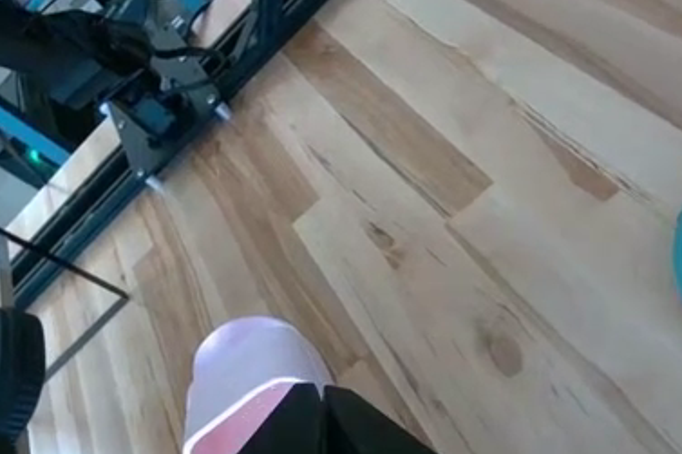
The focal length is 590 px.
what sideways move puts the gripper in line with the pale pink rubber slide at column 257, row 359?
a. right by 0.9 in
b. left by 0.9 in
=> b. left by 0.9 in
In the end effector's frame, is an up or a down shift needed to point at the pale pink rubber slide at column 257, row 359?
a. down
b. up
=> a. down
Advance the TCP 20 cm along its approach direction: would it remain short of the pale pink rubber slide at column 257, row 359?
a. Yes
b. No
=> a. Yes
